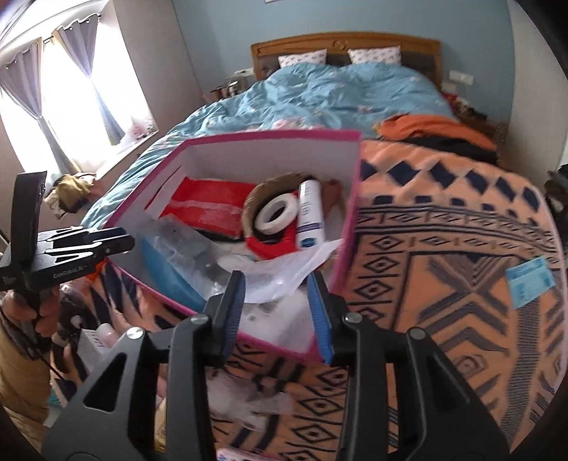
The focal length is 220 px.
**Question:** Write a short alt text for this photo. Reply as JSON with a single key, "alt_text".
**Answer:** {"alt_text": "A pink-edged open box of assorted items on a patterned blanket in a bedroom, with dark gripper jaws in the foreground."}

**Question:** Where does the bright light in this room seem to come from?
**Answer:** The window on the left

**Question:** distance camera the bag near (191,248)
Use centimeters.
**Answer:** 25.5

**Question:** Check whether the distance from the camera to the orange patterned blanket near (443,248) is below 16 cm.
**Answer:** No

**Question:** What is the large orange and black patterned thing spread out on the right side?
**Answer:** A blanket

